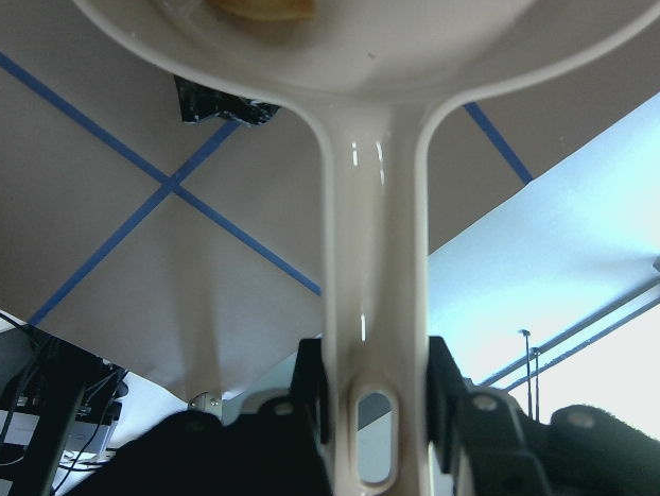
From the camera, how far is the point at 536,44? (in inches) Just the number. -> 7
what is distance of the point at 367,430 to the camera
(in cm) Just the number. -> 15
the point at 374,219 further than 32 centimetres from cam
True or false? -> false
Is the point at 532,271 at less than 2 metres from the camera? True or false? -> true
